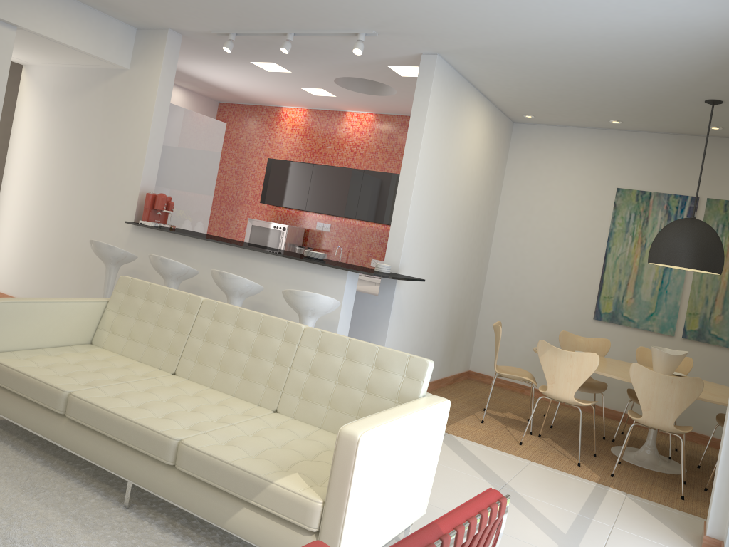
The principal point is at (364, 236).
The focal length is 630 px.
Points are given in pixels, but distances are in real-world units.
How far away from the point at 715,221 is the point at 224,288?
16.7 ft

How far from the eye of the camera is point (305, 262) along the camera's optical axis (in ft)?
17.4

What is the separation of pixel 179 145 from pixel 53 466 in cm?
427

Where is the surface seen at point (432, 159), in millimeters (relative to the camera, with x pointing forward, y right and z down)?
(5829, 629, -713)

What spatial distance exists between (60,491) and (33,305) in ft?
4.09

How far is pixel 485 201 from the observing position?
7283 mm

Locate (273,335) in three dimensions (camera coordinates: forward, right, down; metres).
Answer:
(3.65, -0.53, 0.57)

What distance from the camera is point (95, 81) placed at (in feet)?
22.4

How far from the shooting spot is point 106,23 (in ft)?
20.5

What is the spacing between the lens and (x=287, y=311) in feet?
17.6

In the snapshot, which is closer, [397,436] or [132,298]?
[397,436]

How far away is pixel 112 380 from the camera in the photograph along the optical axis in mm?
3584

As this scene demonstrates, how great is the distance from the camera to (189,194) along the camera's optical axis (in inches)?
283

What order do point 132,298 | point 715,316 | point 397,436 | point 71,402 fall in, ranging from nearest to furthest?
point 397,436, point 71,402, point 132,298, point 715,316

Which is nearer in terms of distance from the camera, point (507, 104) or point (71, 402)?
point (71, 402)

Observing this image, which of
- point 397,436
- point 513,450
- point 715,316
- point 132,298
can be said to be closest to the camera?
point 397,436

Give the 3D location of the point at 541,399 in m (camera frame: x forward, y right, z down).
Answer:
(7.26, 2.04, 1.89)

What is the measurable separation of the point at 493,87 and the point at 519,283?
7.99ft

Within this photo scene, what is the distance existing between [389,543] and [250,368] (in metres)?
1.20

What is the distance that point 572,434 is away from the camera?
597 cm

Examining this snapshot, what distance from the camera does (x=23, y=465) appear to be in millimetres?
3254

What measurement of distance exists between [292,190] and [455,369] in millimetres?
3363

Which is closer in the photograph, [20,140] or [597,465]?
[597,465]
